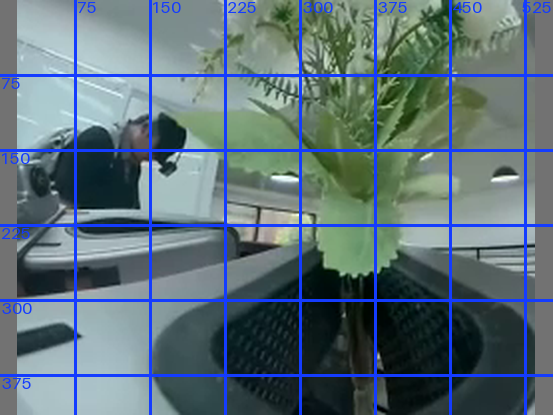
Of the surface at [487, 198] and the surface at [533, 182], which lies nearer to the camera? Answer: The surface at [533, 182] is closer.
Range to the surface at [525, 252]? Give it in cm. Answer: Roughly 439 cm from the viewpoint.
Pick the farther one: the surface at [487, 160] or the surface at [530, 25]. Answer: The surface at [487, 160] is more distant.
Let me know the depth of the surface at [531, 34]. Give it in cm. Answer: Approximately 207 cm.
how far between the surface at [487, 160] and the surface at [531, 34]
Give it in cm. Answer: ~302 cm
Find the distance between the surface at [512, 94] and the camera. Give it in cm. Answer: It's roughly 323 cm from the lens.
